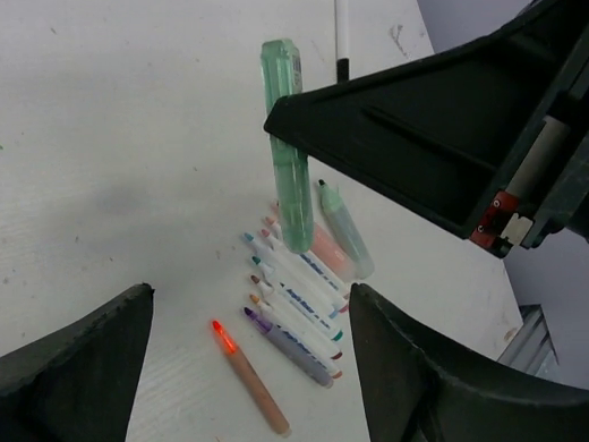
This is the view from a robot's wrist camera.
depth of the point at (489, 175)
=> The depth is 14.5 centimetres.
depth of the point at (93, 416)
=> The depth is 9.8 centimetres.
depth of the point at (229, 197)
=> The depth is 34.7 centimetres.
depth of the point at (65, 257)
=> The depth is 25.8 centimetres.
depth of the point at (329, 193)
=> The depth is 41.1 centimetres.
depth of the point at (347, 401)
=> The depth is 38.8 centimetres.
